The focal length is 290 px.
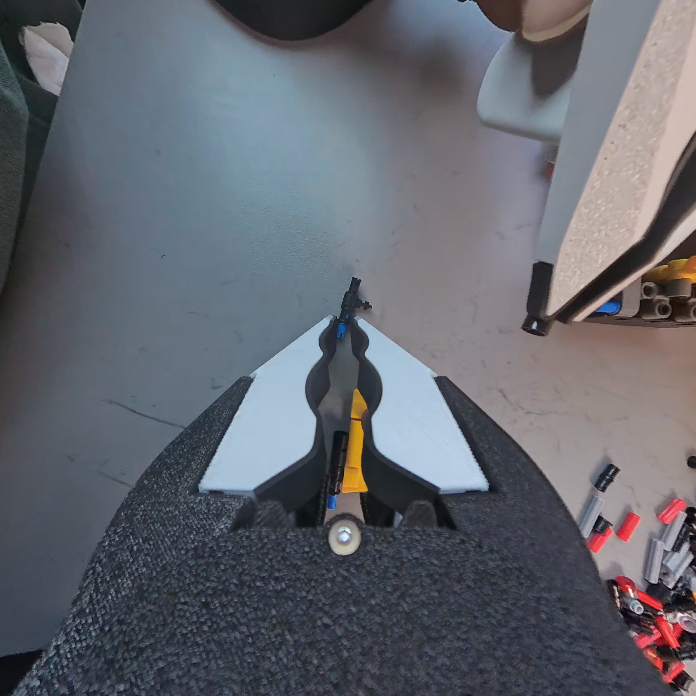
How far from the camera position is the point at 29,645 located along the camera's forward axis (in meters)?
0.151

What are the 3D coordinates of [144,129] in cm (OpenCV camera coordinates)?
(-10.4, -11.1, 14.9)

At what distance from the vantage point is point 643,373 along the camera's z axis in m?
0.164

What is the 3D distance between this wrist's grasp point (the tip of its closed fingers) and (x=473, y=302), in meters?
0.069

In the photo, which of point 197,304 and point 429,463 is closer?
point 429,463

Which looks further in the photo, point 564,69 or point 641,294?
point 641,294

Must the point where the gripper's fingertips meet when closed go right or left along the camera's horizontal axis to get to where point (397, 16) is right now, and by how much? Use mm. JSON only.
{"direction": "right", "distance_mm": 26}

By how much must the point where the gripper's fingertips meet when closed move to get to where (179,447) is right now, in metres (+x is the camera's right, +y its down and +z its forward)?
(-0.041, 0.039, -0.081)

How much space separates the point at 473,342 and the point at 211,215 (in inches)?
6.07

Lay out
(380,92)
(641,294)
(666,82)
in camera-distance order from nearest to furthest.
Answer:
(666,82)
(641,294)
(380,92)

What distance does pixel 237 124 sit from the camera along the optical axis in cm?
15.1

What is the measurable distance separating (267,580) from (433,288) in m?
0.144

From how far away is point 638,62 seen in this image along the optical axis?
50mm

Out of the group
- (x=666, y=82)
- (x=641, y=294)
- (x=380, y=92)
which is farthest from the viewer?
(x=380, y=92)

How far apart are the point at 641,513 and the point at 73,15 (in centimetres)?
42.2

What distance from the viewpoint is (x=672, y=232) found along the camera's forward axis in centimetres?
6.8

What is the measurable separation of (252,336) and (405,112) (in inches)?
5.67

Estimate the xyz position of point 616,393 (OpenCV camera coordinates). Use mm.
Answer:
(150, 25, 163)

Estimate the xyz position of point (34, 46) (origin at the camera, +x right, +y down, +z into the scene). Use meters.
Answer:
(-0.154, -0.148, 0.143)

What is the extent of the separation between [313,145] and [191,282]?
9.6 cm

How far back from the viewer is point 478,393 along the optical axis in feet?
0.526

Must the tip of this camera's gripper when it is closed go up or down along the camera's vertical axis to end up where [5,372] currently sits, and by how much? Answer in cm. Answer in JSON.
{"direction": "down", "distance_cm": 2.7}

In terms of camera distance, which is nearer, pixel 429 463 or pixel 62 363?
pixel 429 463

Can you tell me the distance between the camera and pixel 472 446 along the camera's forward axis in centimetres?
7.2

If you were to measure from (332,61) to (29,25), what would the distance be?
14.9cm

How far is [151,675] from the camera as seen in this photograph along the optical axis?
3.8cm

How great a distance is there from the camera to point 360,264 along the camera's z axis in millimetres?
156
